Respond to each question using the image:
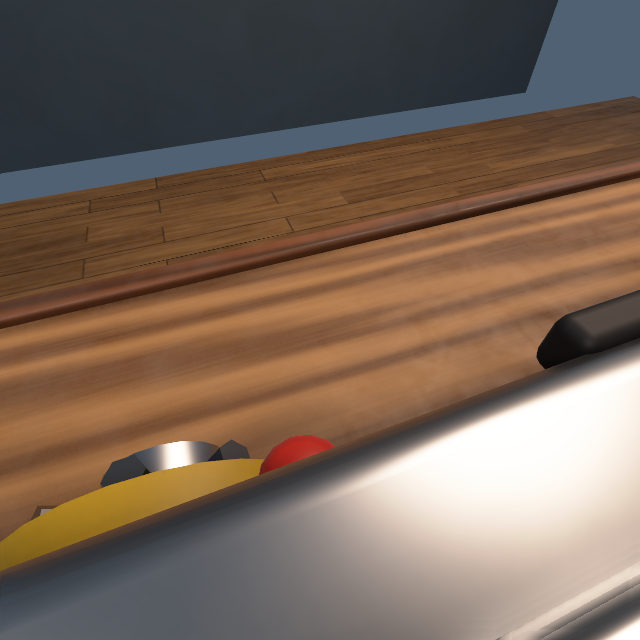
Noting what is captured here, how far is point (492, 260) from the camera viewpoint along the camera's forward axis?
0.421m

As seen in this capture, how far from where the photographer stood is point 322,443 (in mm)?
105

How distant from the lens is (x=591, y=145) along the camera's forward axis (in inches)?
89.88

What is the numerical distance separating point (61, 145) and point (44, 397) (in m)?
2.466

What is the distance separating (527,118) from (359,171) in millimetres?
1441

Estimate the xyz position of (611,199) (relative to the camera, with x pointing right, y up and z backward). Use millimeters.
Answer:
(398, 165, -506)

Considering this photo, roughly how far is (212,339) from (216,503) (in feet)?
0.981

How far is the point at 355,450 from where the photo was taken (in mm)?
67

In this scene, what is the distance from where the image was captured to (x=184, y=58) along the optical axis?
205.3cm

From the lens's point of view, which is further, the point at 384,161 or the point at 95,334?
the point at 384,161

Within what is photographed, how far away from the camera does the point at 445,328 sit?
1.160 ft

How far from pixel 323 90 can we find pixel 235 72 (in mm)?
574

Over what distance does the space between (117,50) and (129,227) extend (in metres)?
1.002

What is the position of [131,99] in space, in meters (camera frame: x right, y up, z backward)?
(-1.069, 1.250, -2.099)

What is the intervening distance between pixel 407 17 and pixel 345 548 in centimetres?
298.8

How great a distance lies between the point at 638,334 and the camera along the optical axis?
84 mm

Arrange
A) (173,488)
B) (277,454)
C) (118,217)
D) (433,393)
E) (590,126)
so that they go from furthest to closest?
(590,126) > (118,217) > (433,393) > (173,488) > (277,454)

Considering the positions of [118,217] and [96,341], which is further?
[118,217]

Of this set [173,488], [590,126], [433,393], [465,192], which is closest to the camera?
[173,488]

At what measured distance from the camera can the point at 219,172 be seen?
2.105 m

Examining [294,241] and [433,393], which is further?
[294,241]

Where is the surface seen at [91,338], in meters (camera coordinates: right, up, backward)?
(-0.216, -0.018, -0.351)

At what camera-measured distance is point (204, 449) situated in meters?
0.179
